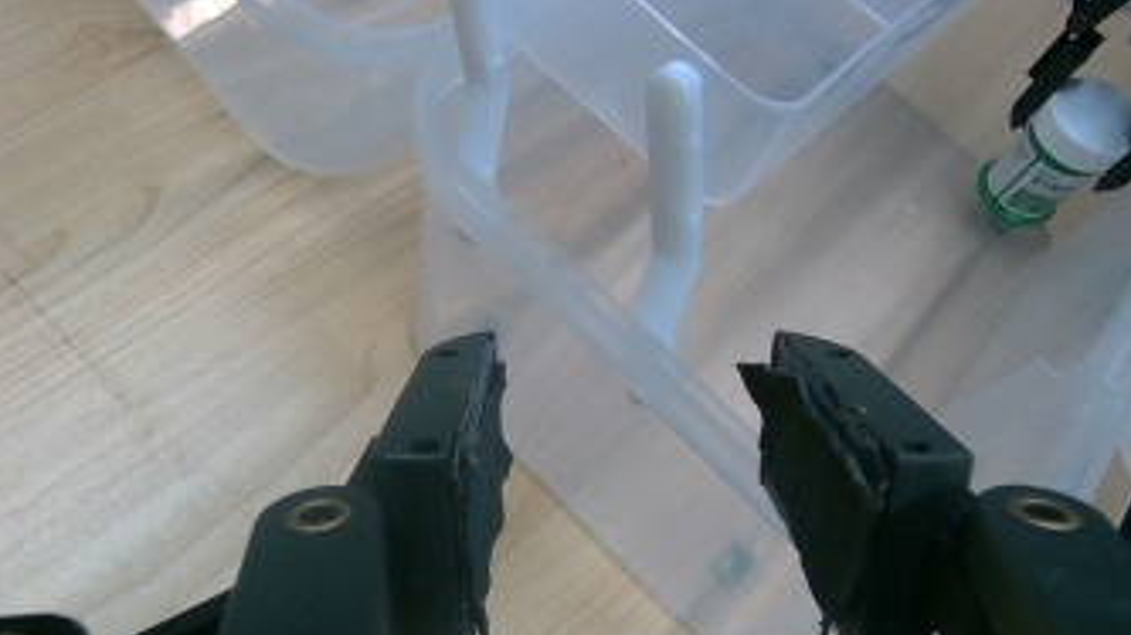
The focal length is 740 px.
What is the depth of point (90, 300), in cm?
23.6
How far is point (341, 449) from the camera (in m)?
0.24
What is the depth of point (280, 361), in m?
0.24
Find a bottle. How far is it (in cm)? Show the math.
Position in the image: (1081, 130)
Endpoints: (1027, 123), (1085, 181)
Apparent size = sqrt((1085 - 1027)**2 + (181 - 123)**2) = 82 px
Physical size ~ 3.5 cm
Distance = focal length * physical size / apparent size = 740 * 3.5 / 82 = 31.6 cm
